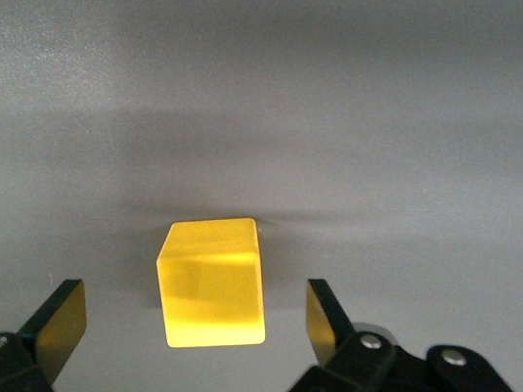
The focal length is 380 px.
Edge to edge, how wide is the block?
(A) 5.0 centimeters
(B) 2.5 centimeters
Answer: A
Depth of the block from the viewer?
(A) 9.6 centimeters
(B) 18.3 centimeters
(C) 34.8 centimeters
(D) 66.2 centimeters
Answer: B
